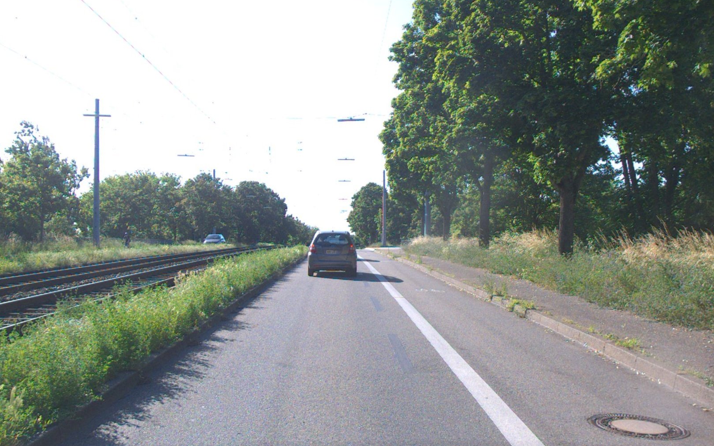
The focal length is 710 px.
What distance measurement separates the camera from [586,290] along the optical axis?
14.6 m

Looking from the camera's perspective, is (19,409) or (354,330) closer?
(19,409)

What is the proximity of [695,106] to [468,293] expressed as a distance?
23.6ft

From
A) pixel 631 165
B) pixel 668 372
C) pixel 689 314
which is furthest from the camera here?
pixel 631 165

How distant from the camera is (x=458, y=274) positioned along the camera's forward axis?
23124 mm

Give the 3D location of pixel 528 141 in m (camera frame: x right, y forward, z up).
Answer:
(5.01, 20.82, 2.26)

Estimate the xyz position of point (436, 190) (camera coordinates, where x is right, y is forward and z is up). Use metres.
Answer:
(4.97, 44.51, 1.94)

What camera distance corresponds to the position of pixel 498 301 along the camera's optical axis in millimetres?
15995

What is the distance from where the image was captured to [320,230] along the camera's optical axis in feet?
77.6

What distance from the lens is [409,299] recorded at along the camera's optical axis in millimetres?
15721

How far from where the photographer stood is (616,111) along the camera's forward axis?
17402 mm

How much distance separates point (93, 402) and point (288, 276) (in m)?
17.4

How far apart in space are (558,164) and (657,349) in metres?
9.69

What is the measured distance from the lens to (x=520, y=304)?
14.0m

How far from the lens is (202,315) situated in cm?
1082

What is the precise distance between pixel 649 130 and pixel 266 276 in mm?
10460

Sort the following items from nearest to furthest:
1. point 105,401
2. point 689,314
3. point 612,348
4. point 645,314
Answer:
point 105,401, point 612,348, point 689,314, point 645,314

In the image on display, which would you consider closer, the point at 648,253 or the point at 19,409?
the point at 19,409

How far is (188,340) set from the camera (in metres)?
9.28

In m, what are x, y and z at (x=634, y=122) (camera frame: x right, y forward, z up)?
(7.26, 18.66, 2.51)

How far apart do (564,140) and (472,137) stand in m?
4.85

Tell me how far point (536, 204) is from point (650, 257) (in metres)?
32.2

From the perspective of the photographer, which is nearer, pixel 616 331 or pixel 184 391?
pixel 184 391
